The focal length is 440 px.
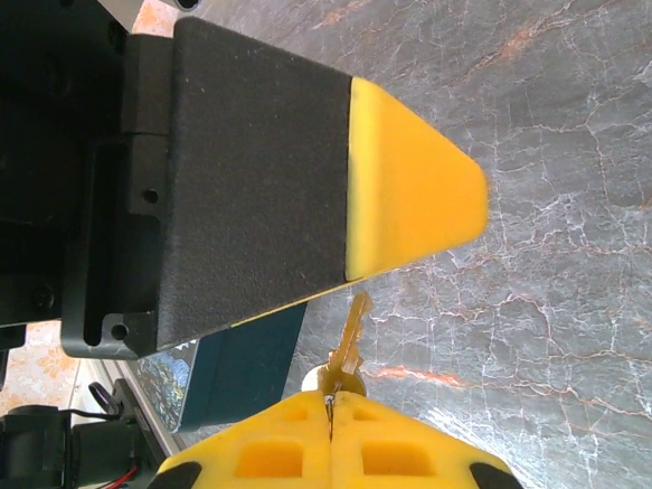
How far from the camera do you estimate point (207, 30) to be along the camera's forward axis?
77 mm

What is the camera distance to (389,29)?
0.281 metres

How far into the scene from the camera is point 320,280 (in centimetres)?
7.5

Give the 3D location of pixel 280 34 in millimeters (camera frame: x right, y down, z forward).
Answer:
(-40, -185, 387)

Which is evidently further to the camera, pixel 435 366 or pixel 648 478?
pixel 435 366

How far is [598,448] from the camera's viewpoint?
16.0 centimetres

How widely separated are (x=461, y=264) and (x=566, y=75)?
97mm

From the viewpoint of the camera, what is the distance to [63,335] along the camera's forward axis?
8.2 centimetres

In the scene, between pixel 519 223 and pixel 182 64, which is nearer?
pixel 182 64

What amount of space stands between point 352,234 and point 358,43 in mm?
267

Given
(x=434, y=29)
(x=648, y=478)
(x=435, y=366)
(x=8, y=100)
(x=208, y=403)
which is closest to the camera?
(x=8, y=100)

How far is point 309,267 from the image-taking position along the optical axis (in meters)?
0.075

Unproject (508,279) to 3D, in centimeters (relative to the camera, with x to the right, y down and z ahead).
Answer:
(8.3, 1.6, 19.7)

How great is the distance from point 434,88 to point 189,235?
21.0 cm

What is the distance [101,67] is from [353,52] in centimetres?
25.2

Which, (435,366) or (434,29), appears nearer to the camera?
(435,366)

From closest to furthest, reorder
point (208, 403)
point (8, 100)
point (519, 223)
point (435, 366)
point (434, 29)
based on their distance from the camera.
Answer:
1. point (8, 100)
2. point (519, 223)
3. point (435, 366)
4. point (434, 29)
5. point (208, 403)

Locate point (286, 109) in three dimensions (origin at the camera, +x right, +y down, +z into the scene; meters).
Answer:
(-0.007, -0.024, 0.077)

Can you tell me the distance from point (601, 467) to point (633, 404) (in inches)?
1.06

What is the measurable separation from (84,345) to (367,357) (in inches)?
7.56

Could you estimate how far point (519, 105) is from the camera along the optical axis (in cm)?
20.6

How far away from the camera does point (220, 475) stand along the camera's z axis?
0.061m

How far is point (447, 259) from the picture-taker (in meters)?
0.224
